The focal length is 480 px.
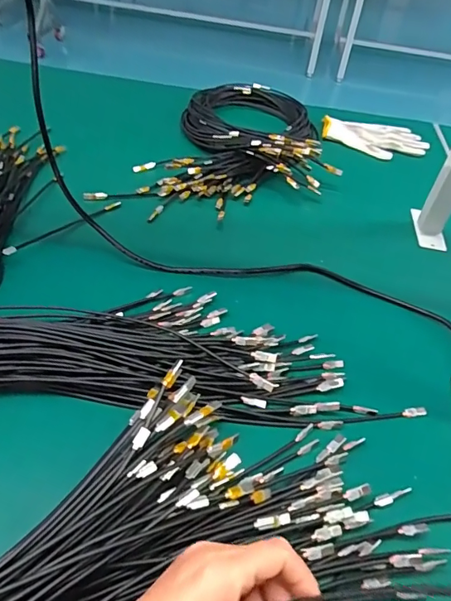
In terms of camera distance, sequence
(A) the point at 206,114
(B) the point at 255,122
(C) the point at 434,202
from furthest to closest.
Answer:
1. (B) the point at 255,122
2. (A) the point at 206,114
3. (C) the point at 434,202

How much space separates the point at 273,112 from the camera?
100.9cm

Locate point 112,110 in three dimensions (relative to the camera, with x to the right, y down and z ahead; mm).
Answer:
(-246, -413, 1032)

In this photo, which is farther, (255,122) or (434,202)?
(255,122)

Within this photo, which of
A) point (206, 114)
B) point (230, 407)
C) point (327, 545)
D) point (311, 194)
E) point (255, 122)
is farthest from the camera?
point (255, 122)

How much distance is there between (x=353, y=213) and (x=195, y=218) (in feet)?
0.82

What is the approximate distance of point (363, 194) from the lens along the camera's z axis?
2.547 feet

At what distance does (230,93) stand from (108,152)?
295 mm

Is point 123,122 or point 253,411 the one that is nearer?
point 253,411

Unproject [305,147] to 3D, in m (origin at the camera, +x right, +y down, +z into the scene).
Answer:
(0.122, -0.234, 0.727)

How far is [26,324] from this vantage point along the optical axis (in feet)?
1.58

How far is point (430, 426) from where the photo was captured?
464 millimetres

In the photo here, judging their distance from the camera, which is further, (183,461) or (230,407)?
(230,407)

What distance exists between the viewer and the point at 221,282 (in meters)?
0.58

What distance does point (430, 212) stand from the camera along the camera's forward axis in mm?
688

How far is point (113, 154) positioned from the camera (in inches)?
41.83

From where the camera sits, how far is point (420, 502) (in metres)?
0.40

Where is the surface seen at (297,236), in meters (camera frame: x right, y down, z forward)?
(0.107, -0.096, 0.710)

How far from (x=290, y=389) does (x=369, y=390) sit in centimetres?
8.5

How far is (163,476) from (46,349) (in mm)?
186

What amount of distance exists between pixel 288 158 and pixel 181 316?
0.39m

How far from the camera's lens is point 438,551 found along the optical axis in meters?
0.36

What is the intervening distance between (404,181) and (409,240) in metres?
0.16
